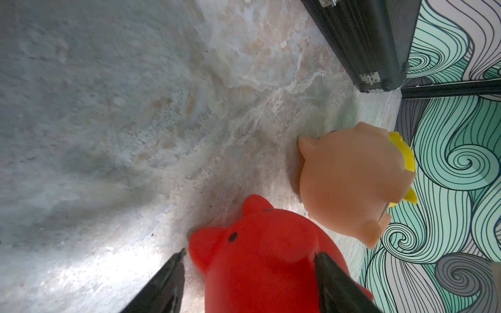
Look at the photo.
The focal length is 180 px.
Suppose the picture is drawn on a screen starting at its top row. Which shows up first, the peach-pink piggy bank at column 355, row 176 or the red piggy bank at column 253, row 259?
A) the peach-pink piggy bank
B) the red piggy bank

A)

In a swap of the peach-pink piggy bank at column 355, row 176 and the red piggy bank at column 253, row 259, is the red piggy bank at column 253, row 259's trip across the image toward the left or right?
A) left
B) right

B)

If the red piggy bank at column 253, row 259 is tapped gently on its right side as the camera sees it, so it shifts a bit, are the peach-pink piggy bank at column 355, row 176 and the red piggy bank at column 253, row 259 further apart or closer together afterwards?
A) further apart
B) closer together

A)

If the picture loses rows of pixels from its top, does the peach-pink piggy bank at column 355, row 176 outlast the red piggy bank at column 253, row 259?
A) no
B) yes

A)

